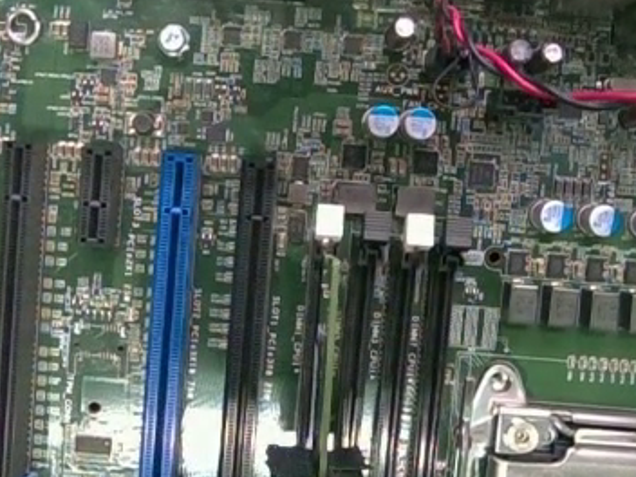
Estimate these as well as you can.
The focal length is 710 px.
Prompt: Tell me the distance from the camera to the spot at [300, 127].
Response: Its depth is about 18.8 centimetres.

Prompt: Give the depth of the spot at [224, 412] relative to the camera.
Response: Roughly 19.2 centimetres.

Prompt: How far off is the spot at [237, 333] from whoever took this picture?
Response: Close to 19.1 centimetres.

Prompt: Compute the depth of the spot at [132, 183] in camera coordinates.
Response: Around 18.8 centimetres.

Prompt: How far from the camera would you say the spot at [226, 358] is?
Response: The depth is 19.2 centimetres.

Prompt: Estimate the distance from the camera to the spot at [510, 291].
Response: I'd estimate 19.0 centimetres.

Prompt: Compute the norm of the vector from the spot at [224, 412] to the spot at [300, 127].
Response: The distance is about 7.9 centimetres.

Prompt: Report the point-to-point distance between the spot at [510, 291] and the spot at [226, 358].
Response: Best guess: 7.7 centimetres.

